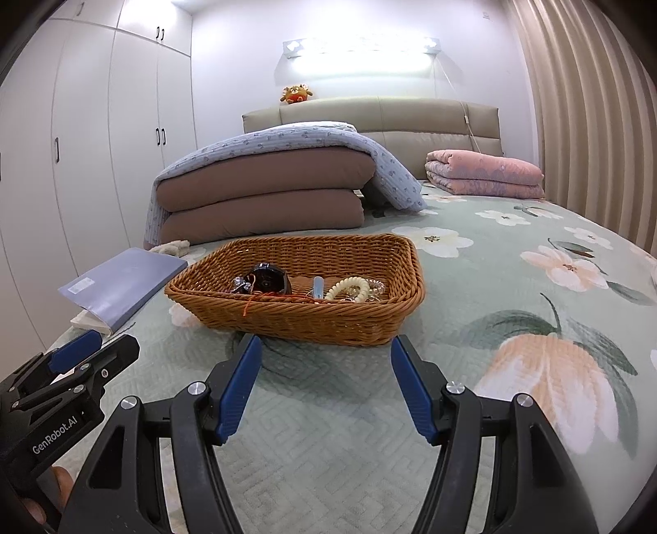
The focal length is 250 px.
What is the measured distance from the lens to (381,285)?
288mm

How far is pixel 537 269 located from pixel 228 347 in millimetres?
494

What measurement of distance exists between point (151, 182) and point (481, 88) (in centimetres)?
251.2

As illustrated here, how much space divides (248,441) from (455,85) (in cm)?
224.3

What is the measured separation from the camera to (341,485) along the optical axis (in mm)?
118

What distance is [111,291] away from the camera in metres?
0.33

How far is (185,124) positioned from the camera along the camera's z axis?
4.978ft

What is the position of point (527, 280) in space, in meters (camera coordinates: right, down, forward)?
(0.313, 0.011, 0.306)

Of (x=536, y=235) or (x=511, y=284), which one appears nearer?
(x=511, y=284)

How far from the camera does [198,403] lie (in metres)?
0.07

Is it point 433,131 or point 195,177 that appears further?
point 433,131

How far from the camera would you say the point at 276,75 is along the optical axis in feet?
4.81

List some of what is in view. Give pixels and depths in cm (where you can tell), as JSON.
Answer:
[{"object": "lilac-covered open book", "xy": [119, 283], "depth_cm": 36.1}, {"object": "brown wicker basket", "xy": [311, 324], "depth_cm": 22.8}, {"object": "pink folded blanket", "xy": [485, 176], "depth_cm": 98.6}, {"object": "red thread", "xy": [246, 306]}, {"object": "cream bead bracelet", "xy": [349, 287]}]

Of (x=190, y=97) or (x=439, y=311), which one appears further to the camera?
(x=190, y=97)

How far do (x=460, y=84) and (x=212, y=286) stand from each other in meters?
2.16

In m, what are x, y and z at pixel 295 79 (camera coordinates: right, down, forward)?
(-0.240, -1.462, 1.478)

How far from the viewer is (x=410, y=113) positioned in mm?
1381

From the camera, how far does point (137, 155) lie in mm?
1088
